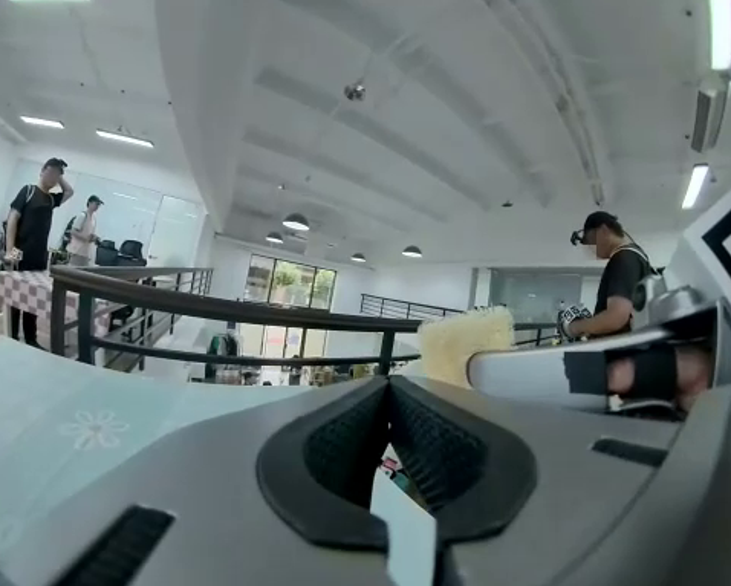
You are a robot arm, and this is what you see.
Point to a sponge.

(464, 345)

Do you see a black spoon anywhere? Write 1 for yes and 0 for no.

0

